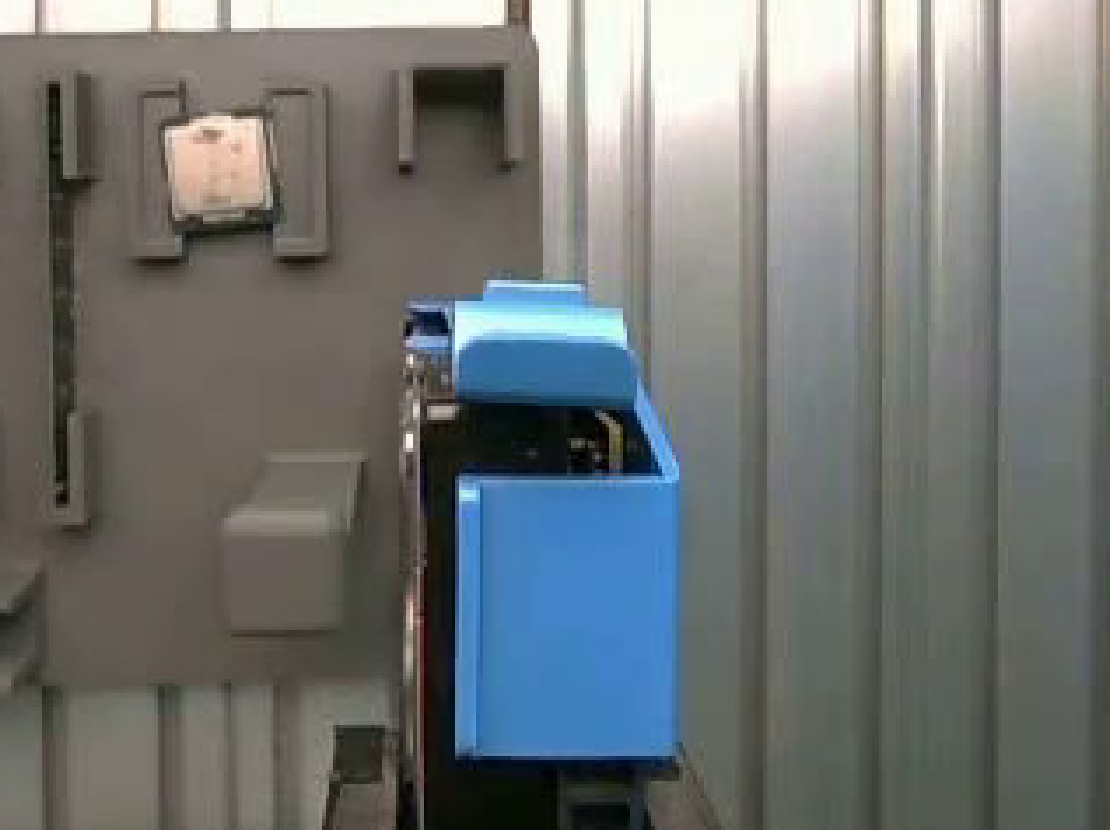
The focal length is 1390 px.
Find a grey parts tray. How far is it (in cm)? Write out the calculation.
Location: (183, 229)
Edge pixels: (226, 35), (240, 680)
Apparent span = √((240 − 226)² + (680 − 35)²) = 645 px
Real span ≈ 21.6 cm
Distance = focal length × real span ÷ apparent span = 1390 × 21.6 ÷ 645 = 46.5 cm
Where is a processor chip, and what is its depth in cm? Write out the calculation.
Location: (222, 166)
Edge pixels: (215, 113), (226, 225)
Apparent span = √((226 − 215)² + (225 − 113)²) = 113 px
Real span ≈ 3.6 cm
Distance = focal length × real span ÷ apparent span = 1390 × 3.6 ÷ 113 = 44.3 cm
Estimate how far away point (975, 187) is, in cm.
47.1
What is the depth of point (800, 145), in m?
0.471
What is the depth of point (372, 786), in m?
0.140
